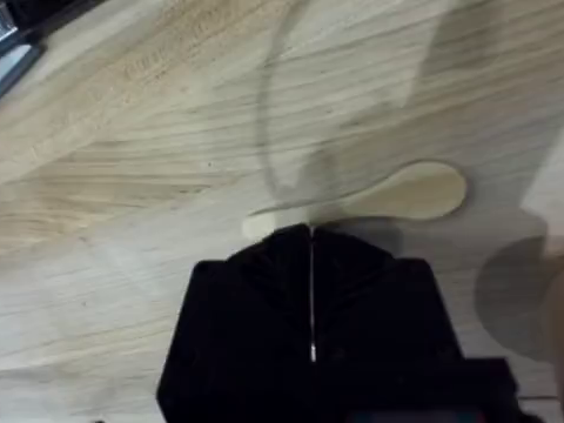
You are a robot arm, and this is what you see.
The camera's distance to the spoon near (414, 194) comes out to 7.4 in.
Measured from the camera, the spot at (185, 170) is 9.3 in away.
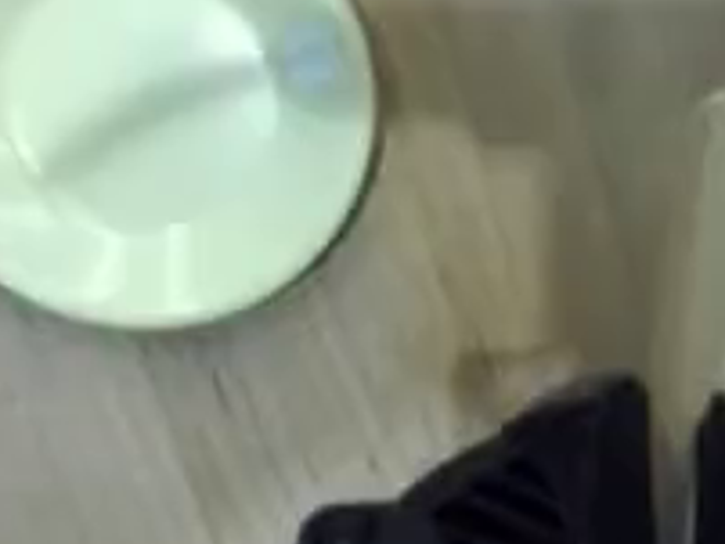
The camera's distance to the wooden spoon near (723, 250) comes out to 6.6 in.
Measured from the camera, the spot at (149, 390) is 10.3 in away.
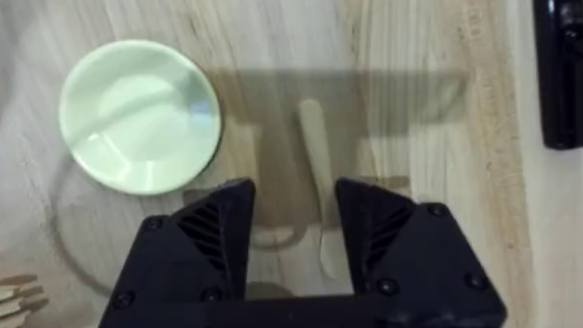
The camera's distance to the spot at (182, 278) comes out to 4.7 in.
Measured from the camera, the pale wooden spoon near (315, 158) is 8.2 in away.
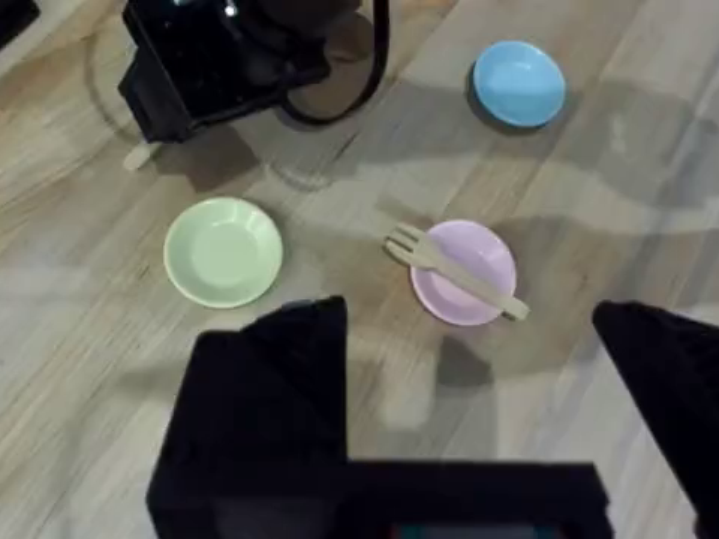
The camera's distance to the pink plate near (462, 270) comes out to 15.4 in.
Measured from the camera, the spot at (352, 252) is 15.7 in away.
